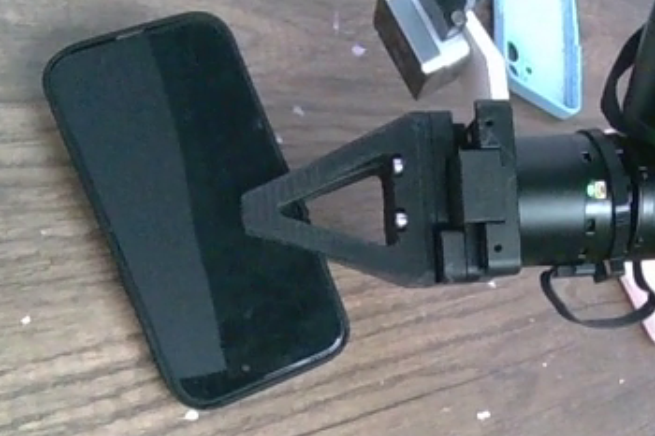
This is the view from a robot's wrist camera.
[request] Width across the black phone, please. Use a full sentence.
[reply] The estimated width of the black phone is 7.9 cm.
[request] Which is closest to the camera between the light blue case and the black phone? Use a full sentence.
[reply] Weighing the light blue case against the black phone for camera distance, the nearer is the black phone.
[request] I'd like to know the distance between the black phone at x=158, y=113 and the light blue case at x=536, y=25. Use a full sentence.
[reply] The black phone at x=158, y=113 and the light blue case at x=536, y=25 sit about 31.6 cm from each other.
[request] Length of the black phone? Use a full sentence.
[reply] Measured along its longest side, the black phone is about 15.3 cm.
